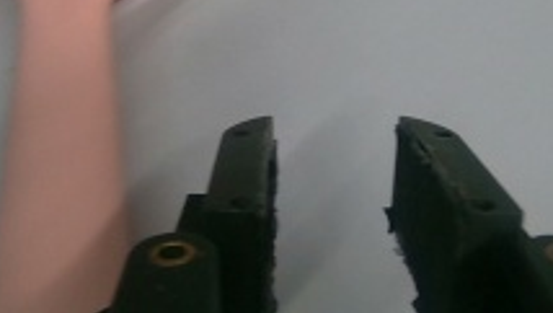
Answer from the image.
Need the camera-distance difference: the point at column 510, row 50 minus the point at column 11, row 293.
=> 6.7 cm
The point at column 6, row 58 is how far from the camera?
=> 15.1 cm
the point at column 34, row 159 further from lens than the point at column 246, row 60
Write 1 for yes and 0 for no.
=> 0
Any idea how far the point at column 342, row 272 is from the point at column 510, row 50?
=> 8.3 cm
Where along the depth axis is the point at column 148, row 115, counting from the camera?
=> 14.8 cm
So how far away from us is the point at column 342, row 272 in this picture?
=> 13.9 cm
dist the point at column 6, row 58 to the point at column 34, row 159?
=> 5.1 cm
